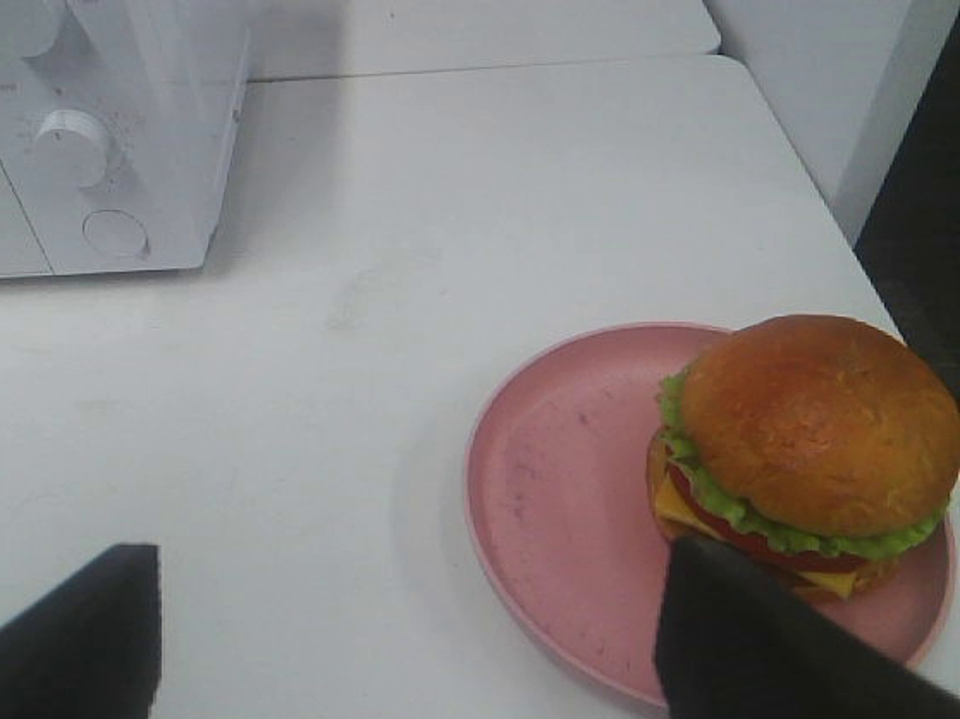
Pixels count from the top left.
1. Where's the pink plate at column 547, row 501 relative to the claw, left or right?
right
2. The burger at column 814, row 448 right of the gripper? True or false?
True
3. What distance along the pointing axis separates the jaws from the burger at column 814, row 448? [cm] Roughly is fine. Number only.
17
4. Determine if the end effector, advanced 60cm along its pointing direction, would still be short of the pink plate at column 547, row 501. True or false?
False
